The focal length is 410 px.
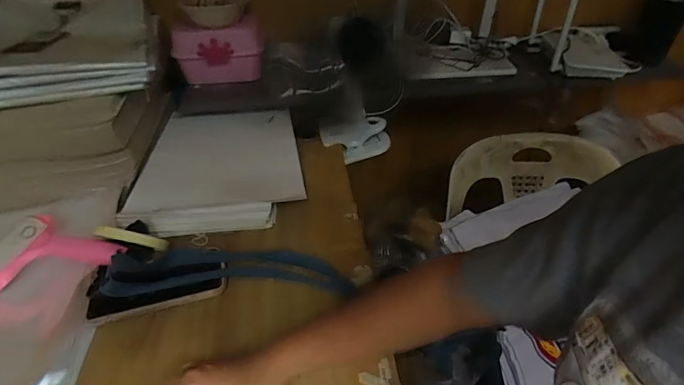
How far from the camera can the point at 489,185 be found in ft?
3.10

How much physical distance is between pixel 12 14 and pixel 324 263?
27.30 inches

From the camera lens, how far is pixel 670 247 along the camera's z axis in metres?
0.20

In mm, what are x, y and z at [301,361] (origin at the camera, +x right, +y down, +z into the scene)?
(-35, 145, 350)

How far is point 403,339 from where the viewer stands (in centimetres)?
37.6

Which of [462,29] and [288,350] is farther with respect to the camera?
[462,29]

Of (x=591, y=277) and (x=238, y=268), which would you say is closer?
(x=591, y=277)

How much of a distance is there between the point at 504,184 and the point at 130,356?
817mm

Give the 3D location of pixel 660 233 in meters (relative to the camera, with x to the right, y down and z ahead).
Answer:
(0.163, 0.021, 0.208)

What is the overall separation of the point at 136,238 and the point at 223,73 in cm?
44.7

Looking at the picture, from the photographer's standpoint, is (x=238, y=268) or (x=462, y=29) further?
(x=462, y=29)

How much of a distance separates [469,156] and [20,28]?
895 millimetres

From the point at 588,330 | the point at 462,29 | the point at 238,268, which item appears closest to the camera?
the point at 588,330

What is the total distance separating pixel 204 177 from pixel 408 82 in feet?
1.39

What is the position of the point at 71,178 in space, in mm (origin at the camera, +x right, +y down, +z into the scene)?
(-409, -22, 614)

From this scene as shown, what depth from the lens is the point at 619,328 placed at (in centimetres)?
21.3

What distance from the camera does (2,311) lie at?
0.49 m

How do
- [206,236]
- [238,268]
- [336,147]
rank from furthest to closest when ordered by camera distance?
[336,147] → [206,236] → [238,268]

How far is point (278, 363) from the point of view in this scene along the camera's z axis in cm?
34.1

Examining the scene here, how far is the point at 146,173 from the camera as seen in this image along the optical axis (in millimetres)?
642

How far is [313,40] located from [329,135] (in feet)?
0.59

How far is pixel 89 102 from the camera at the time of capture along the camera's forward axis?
0.58 meters

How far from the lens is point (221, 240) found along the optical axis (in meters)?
0.57
